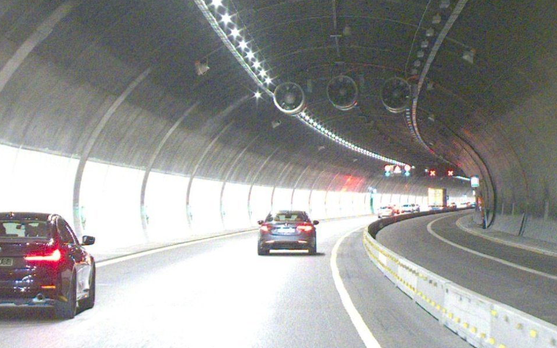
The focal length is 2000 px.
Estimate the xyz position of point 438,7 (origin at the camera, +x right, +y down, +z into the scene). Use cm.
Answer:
(511, -529, 6411)

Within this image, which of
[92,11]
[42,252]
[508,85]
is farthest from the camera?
[508,85]

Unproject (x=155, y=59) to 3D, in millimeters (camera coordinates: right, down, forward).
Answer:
(-3689, -3409, 60176)

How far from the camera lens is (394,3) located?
2595 inches

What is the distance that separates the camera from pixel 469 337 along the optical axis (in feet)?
77.0

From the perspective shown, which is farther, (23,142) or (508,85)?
(508,85)

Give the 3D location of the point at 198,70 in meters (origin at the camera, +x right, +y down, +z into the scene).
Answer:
(-2.83, -3.60, 70.66)

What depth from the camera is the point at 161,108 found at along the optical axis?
232 feet

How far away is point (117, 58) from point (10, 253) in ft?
93.8

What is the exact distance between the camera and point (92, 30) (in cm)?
4693

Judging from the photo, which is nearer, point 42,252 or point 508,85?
point 42,252

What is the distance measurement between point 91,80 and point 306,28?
72.6 feet

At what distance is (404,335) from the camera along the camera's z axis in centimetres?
2404

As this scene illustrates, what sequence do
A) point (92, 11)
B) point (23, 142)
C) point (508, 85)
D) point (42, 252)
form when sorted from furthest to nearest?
1. point (508, 85)
2. point (23, 142)
3. point (92, 11)
4. point (42, 252)

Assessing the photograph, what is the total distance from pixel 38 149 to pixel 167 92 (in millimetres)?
18753

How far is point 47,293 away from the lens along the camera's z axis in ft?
82.7

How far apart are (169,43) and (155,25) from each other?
5042 mm

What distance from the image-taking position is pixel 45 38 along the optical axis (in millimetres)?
42907

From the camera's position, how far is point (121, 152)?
6812 centimetres

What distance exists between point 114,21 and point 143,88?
48.6ft

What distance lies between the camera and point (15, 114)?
45575 millimetres

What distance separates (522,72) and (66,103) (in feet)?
81.6
